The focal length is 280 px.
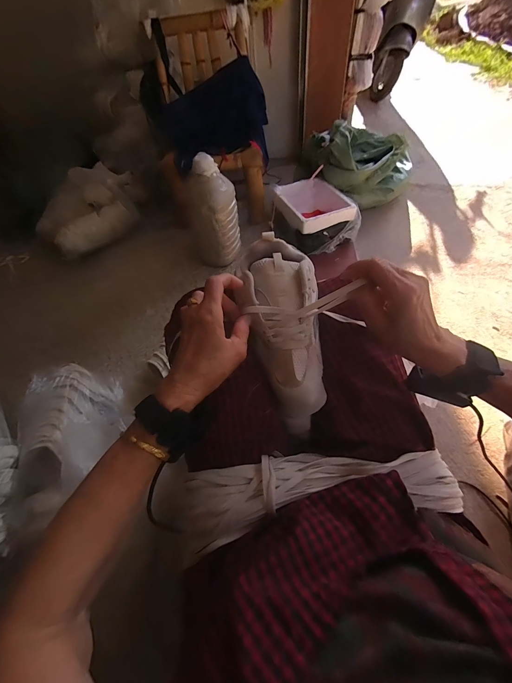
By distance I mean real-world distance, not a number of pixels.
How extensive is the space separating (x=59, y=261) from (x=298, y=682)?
1579 millimetres

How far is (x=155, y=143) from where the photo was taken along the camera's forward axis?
4.613ft

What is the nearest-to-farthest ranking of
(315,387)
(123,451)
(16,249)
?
(123,451) → (315,387) → (16,249)

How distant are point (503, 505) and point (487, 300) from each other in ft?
2.508

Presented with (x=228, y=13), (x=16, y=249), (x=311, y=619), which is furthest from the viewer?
(x=16, y=249)

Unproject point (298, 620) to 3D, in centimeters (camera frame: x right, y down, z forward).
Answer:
(3.0, 19.4, 19.4)

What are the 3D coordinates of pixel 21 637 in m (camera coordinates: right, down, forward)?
(-0.156, 0.197, 0.187)

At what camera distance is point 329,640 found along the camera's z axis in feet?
0.596

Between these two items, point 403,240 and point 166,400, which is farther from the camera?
point 403,240

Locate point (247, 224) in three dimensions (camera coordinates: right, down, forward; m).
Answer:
(-0.042, -0.602, 1.447)

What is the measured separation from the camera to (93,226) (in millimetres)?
1258

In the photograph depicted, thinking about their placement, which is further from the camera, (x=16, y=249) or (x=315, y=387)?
(x=16, y=249)

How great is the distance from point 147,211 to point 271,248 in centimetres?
141.6

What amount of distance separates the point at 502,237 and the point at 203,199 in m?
1.423

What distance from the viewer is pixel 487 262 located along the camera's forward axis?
122.6 cm

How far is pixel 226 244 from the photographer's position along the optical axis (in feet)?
3.725

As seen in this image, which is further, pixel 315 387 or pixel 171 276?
pixel 171 276

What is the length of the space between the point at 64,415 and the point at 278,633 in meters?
0.743

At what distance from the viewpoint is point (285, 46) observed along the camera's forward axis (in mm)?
1416

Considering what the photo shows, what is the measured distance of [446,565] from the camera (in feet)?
0.680

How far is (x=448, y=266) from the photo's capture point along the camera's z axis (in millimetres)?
1231

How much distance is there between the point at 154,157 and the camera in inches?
56.52

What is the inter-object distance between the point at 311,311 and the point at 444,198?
1.716 meters
